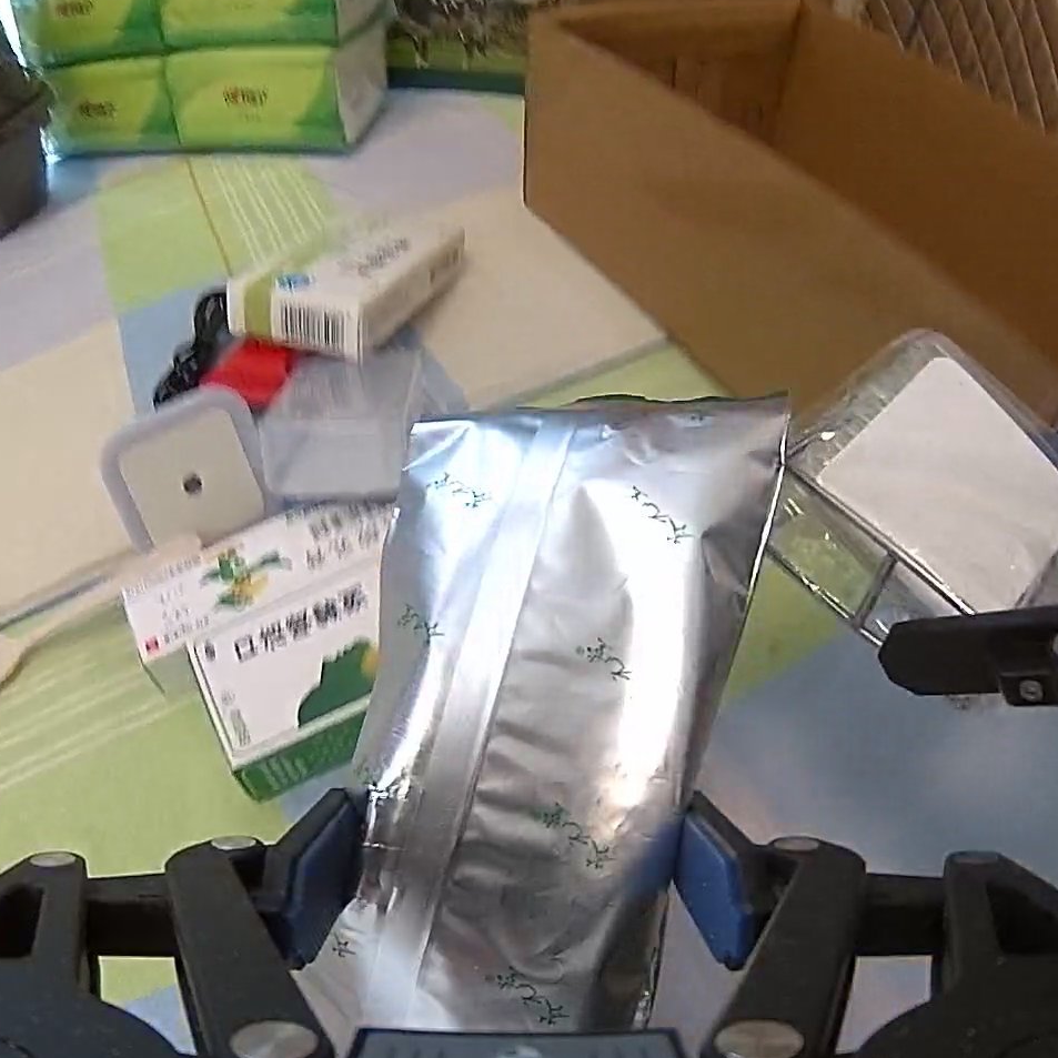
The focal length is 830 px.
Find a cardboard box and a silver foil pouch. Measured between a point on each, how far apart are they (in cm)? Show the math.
Cardboard box: at (789, 187), depth ≈ 27.1 cm
Silver foil pouch: at (567, 573), depth ≈ 14.5 cm
Offset in the image plane ≈ 17.8 cm
Depth offset = 27.1 - 14.5 = 12.6 cm
Distance = sqrt(offset in the image plane^2 + depth offset^2) = sqrt(17.8^2 + 12.6^2) = 21.8 cm
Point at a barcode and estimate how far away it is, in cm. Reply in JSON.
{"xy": [302, 326], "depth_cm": 34.2}
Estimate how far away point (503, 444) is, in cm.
16.2
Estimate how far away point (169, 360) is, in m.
0.39
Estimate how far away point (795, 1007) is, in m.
0.06
